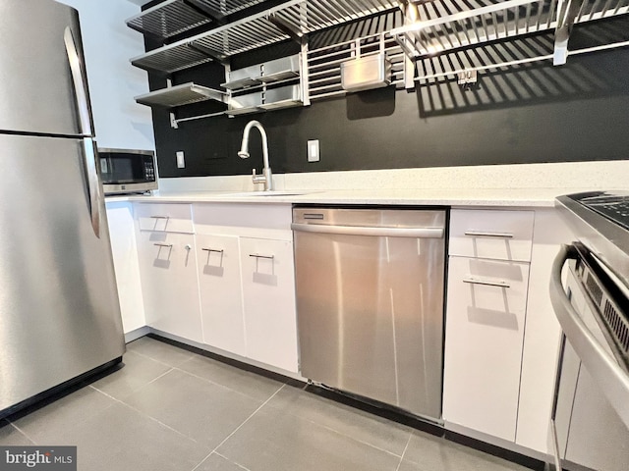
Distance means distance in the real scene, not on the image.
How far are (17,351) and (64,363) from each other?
206mm

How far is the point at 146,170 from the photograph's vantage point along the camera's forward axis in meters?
2.19

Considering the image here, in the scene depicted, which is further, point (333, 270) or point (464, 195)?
point (333, 270)

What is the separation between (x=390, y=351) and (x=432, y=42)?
1366mm

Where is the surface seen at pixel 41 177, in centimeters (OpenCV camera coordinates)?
(-121, -26, 142)

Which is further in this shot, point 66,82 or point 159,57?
point 159,57

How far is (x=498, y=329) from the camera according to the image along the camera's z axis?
1064 millimetres

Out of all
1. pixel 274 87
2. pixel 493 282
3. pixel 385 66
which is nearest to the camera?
pixel 493 282

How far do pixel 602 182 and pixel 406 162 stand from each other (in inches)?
31.2

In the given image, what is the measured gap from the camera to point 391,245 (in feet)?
3.88

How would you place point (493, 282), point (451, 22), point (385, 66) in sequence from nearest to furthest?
point (493, 282) < point (451, 22) < point (385, 66)

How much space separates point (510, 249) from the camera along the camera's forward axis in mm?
1010

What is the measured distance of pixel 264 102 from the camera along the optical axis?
1.96 metres

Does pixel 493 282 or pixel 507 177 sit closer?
pixel 493 282

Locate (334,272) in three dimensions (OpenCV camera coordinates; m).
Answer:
(0.08, 0.15, 1.32)

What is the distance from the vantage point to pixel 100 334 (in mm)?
1675

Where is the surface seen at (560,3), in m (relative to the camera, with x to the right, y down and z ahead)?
(0.85, -0.81, 1.11)

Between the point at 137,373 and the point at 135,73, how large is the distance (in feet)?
6.95

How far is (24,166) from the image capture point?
1.37 metres

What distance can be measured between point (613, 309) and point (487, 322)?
70 cm

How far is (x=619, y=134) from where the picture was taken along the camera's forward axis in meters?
1.25

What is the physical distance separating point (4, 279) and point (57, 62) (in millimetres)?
969

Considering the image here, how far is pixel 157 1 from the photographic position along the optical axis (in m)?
2.32
